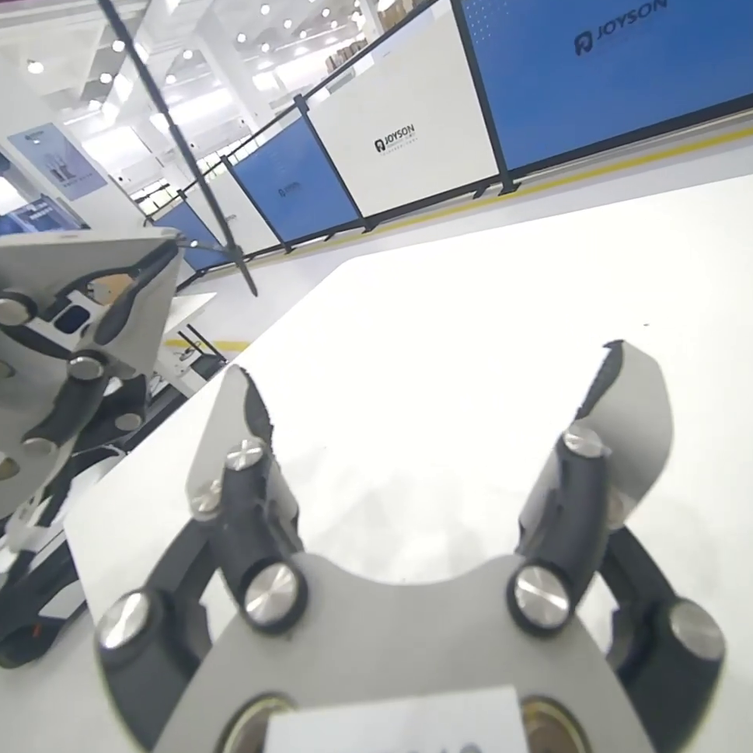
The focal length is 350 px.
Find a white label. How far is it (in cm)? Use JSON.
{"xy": [466, 737], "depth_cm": 4.2}
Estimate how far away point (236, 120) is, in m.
5.410
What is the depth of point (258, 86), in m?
5.105
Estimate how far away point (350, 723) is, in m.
0.043
